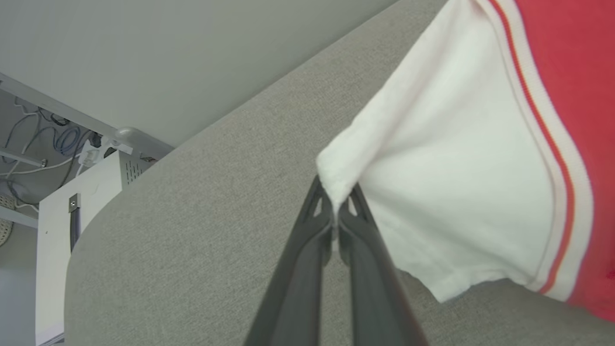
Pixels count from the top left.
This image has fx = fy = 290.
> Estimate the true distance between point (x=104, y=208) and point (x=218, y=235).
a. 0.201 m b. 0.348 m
a.
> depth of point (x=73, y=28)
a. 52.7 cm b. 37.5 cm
b.
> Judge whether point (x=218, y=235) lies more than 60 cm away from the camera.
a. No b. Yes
a.
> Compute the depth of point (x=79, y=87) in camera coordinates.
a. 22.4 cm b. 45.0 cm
b.
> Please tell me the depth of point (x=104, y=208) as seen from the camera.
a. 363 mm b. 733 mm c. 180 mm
a.
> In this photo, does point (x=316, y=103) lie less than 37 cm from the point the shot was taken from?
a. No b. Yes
b.
